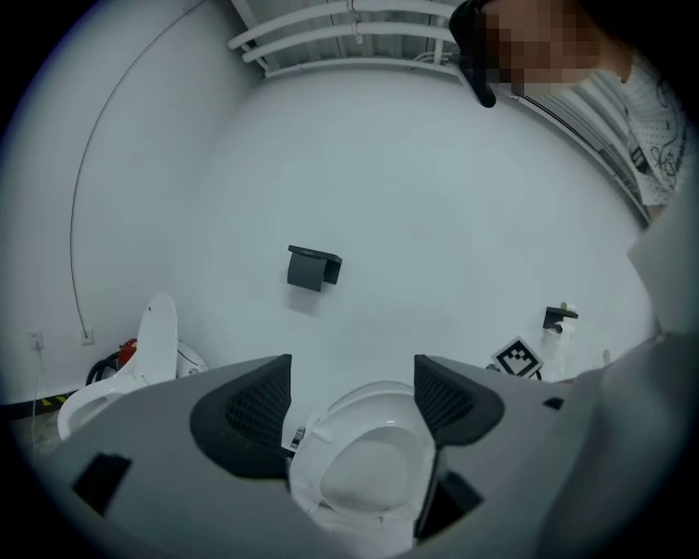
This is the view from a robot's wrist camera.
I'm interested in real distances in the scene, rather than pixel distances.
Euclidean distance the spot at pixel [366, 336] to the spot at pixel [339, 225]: 17.2 in.
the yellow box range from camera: Not in this picture.
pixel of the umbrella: Not found.
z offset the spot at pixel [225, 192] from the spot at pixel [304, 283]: 7.6 in.
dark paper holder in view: True.
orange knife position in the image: Not in the image.
